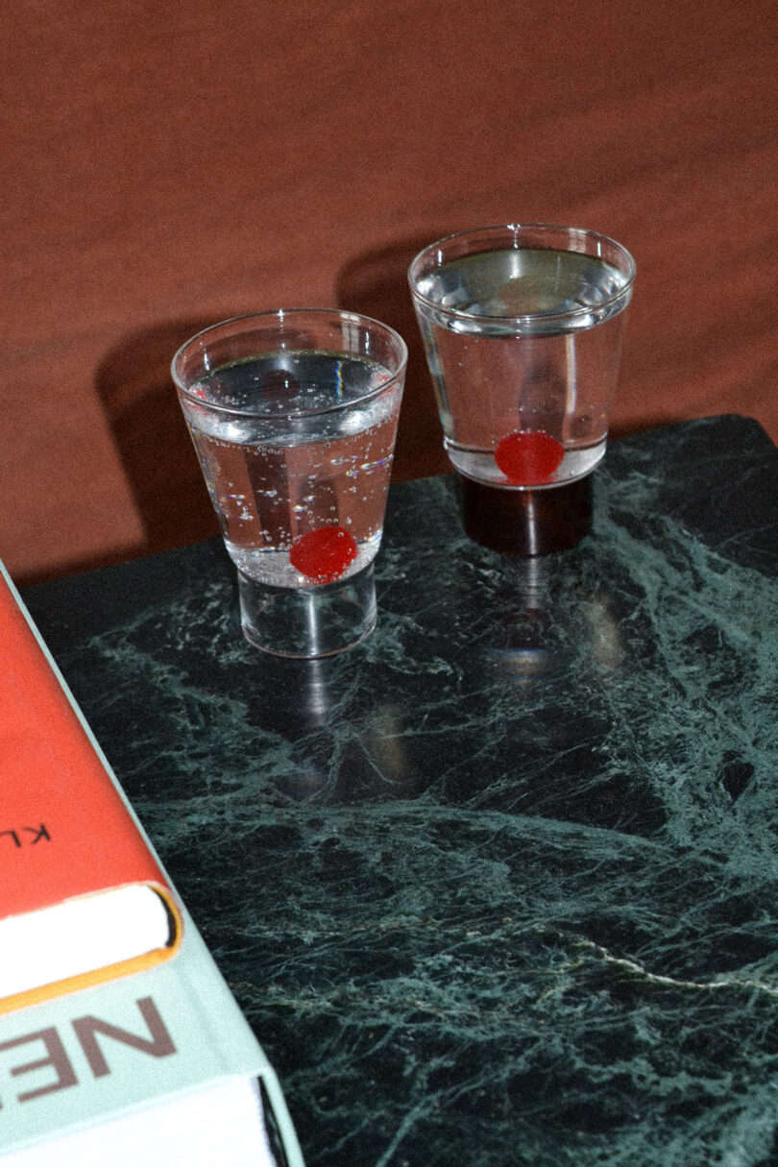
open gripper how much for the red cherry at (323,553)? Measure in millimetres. Around 20 millimeters.
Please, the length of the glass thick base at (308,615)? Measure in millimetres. Around 42 millimeters.
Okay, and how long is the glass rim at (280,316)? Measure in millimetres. Around 73 millimeters.
